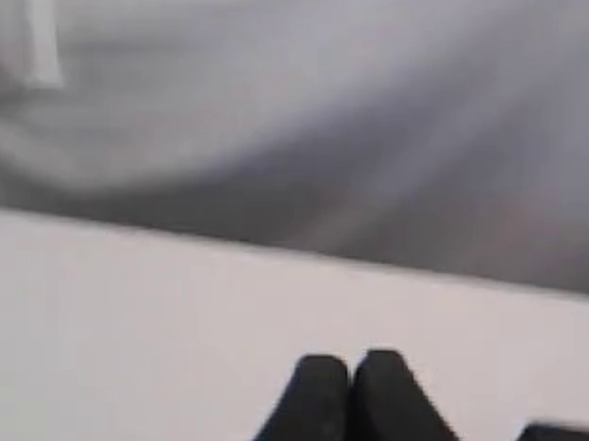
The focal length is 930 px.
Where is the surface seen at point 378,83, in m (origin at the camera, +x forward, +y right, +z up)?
(0.872, 0.079, 0.129)

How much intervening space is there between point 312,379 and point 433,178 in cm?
83.5

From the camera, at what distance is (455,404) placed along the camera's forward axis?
61.9 cm

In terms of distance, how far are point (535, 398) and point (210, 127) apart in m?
0.426

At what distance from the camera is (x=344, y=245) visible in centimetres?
97.6

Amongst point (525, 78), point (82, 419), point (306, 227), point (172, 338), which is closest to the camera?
point (82, 419)

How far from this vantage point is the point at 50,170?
3.099 feet

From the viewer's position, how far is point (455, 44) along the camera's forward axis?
33.35 inches

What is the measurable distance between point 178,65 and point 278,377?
38.3cm

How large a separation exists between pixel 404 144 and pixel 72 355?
0.427 m

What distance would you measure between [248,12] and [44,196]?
0.942ft

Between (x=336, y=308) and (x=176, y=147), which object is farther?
(x=176, y=147)

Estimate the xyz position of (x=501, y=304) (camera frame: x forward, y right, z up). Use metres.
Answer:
(0.725, 0.163, -0.066)

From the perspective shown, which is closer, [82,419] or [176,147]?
[82,419]

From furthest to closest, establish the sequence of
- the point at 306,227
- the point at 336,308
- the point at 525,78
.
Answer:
1. the point at 306,227
2. the point at 525,78
3. the point at 336,308

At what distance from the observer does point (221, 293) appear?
680 mm

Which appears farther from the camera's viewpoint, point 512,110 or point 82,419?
point 512,110

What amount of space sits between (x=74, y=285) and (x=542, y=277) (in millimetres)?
538

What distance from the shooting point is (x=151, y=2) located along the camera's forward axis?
857mm

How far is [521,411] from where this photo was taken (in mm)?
624

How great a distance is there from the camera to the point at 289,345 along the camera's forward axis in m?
0.642

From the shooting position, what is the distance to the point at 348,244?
0.975 meters

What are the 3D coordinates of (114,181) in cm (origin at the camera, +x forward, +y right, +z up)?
(94.3, -18.0, 3.9)
